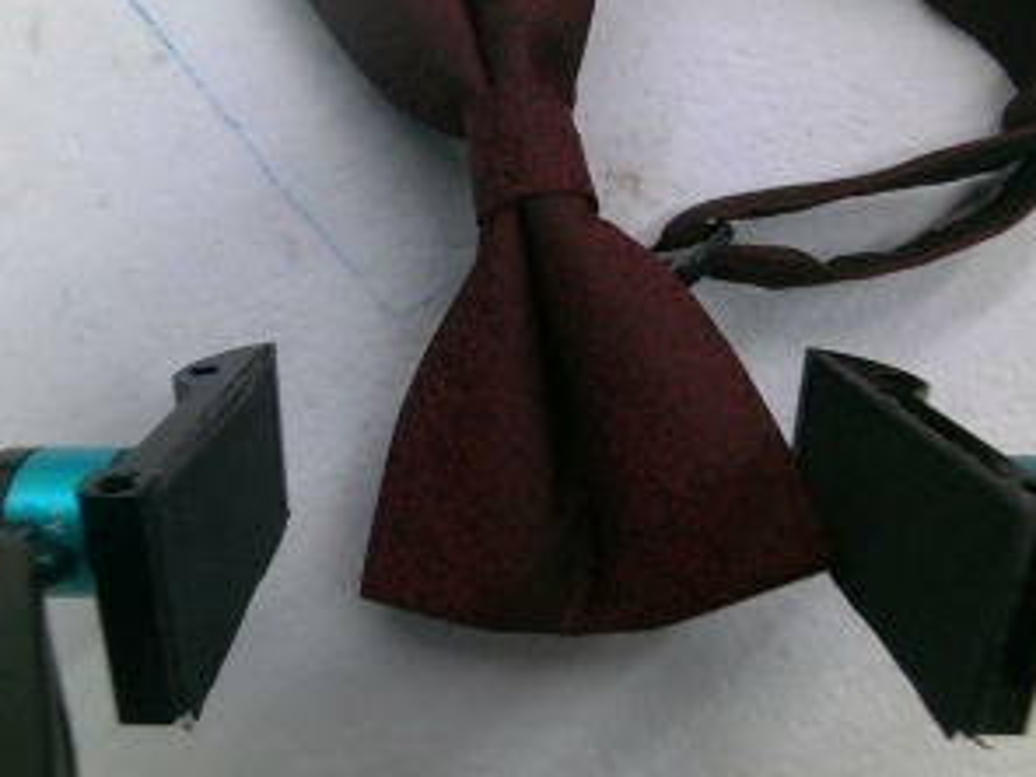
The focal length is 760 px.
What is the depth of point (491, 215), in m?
0.097
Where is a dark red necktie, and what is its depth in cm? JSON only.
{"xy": [600, 505], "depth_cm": 9.4}
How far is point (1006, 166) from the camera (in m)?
0.116
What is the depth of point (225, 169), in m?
0.121
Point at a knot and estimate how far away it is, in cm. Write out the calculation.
Location: (526, 155)
Edge pixels: (471, 151), (579, 144)
Size in pixels = sqrt((579 - 471)^2 + (151 - 144)^2) = 108 px
True size: about 1.4 cm
Depth = focal length * true size / size in pixels = 760 * 1.4 / 108 = 9.9 cm
